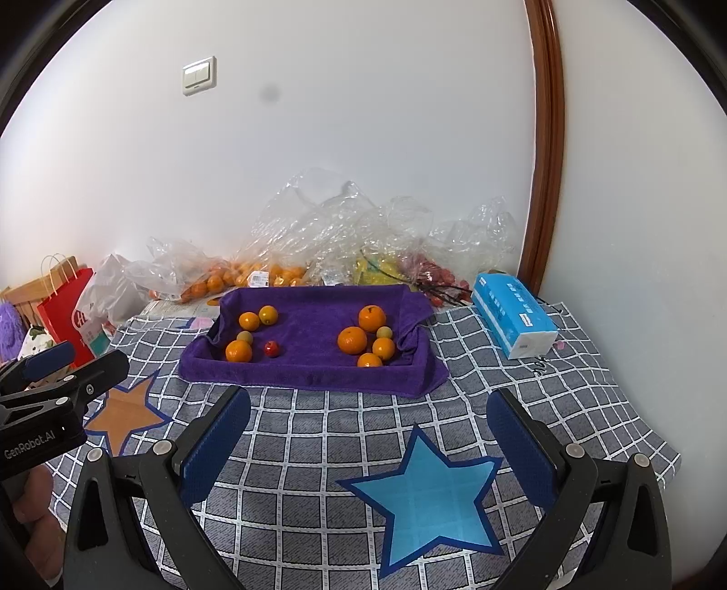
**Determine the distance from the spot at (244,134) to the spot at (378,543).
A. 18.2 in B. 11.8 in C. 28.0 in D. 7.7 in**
C

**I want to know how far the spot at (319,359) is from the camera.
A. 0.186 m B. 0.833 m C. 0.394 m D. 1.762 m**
C

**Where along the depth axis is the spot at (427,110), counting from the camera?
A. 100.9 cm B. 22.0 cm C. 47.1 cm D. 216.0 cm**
C

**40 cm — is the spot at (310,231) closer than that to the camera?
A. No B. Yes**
A

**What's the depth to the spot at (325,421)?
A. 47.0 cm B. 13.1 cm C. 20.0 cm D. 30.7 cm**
D

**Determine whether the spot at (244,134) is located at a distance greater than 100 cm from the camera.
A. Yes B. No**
B

